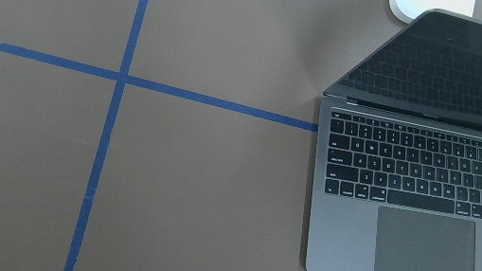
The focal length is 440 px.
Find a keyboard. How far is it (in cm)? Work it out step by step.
Position in the image: (388, 161)
Edges: (418, 209), (431, 129)
Apparent size = √((431 - 418)² + (209 - 129)²) = 81 px
Physical size ≈ 10.5 cm
Depth = focal length · physical size / apparent size = 440 · 10.5 / 81 = 57.0 cm
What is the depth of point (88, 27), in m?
0.506
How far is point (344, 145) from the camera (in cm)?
54.0
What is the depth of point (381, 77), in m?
0.482
